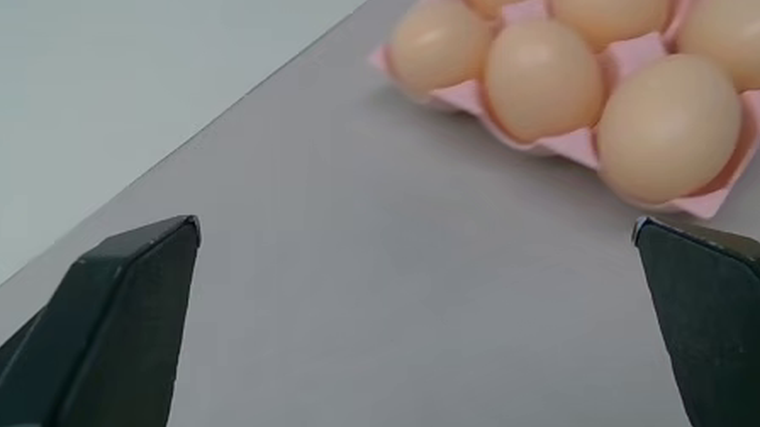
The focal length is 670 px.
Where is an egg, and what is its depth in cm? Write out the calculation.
Position in the image: (670, 119)
Endpoints: (600, 165), (737, 96)
Apparent span = √((737 - 600)² + (165 - 96)²) = 153 px
True span ≈ 4.5 cm
Distance = focal length · true span / apparent span = 670 · 4.5 / 153 = 19.7 cm
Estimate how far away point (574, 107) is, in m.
0.23
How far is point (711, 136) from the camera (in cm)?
19.8
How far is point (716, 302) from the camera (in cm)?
8.3
